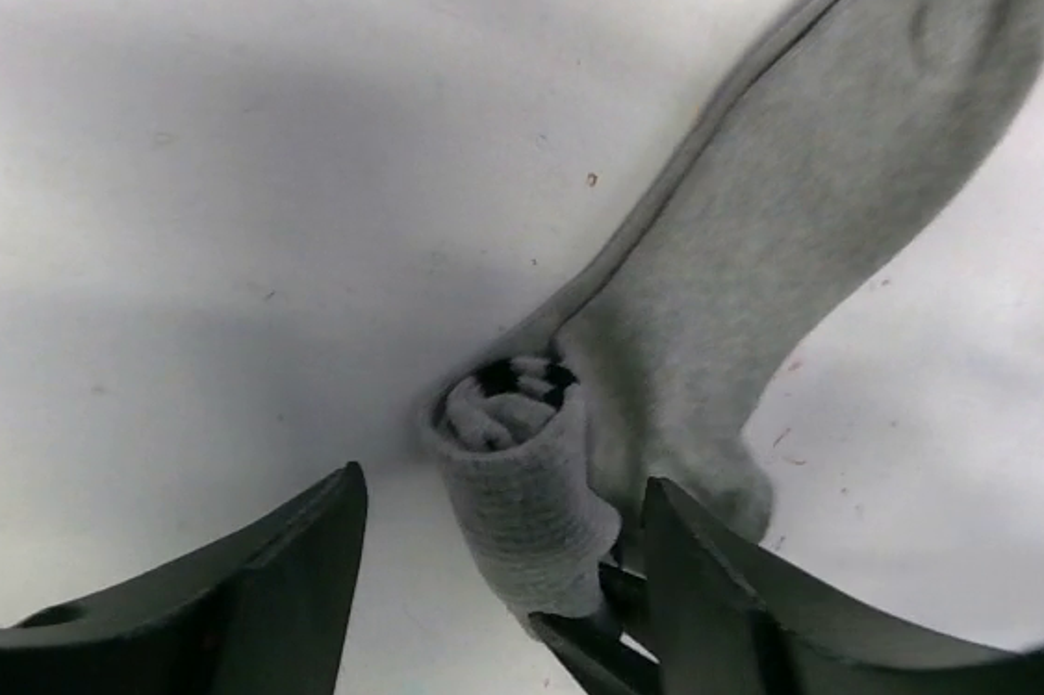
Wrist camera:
A graduated filter darkens the photo progressively toward its top edge. Which of the light grey sock at (814, 232) or the short roll gets darkened more?
A) the light grey sock B) the short roll

A)

If the camera were pointing due north, would the light grey sock at (814, 232) be west or east of the short roll?
A) west B) east

B)

Trading the positions of the short roll and the light grey sock at (814, 232), which of them, the short roll or the light grey sock at (814, 232), moves to the right?
A) the short roll B) the light grey sock

A)

If you rotated this photo by 180 degrees, would the short roll be the higher of the two, compared with the light grey sock at (814, 232)?
A) no B) yes

B)

